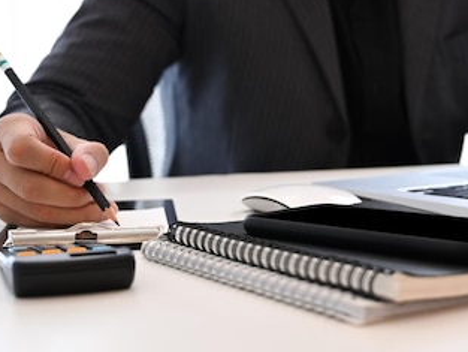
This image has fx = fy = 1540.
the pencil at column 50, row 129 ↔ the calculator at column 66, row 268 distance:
26.3 cm
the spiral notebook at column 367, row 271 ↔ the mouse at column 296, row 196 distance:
32.8 cm
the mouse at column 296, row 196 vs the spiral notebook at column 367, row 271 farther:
the mouse
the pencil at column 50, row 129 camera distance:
117.0 cm
